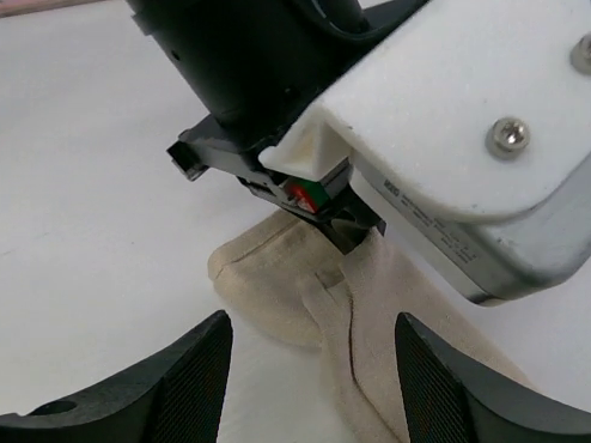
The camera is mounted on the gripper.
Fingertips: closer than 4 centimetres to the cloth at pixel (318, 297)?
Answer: No
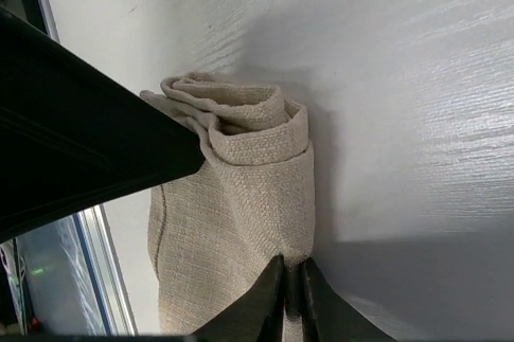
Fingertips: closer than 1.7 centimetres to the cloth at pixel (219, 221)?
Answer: No
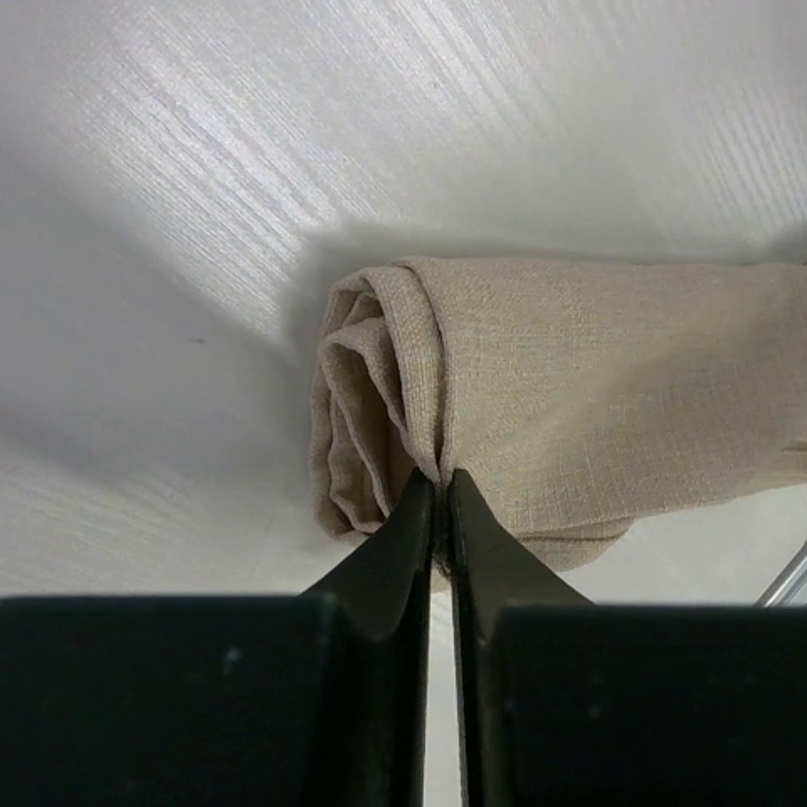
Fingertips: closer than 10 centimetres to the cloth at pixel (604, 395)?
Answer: Yes
